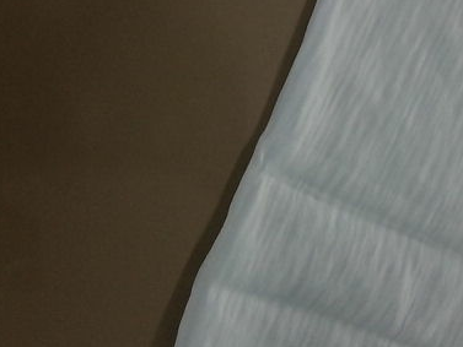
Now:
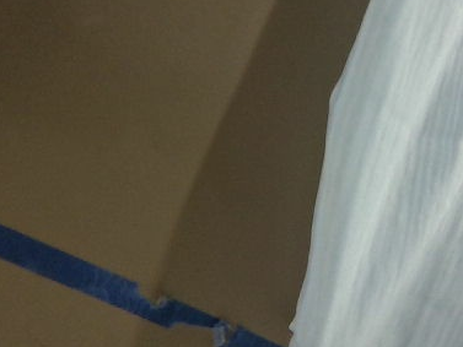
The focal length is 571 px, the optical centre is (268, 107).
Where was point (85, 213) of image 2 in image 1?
out of view
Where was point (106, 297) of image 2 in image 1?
out of view
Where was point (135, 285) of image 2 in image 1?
out of view
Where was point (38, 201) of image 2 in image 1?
out of view
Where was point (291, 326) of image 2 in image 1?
out of view
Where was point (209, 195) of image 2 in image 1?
out of view
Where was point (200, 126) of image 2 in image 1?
out of view
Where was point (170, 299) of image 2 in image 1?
out of view
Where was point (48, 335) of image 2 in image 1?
out of view
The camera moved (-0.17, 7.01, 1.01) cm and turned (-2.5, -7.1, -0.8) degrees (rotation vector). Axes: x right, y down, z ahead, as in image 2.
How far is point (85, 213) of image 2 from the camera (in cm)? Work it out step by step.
Match in image 1: out of view, so can't triangulate
Depth by eye ≈ 18.9 cm
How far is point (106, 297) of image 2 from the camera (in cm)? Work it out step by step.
Match in image 1: out of view, so can't triangulate
Depth by eye ≈ 19.1 cm
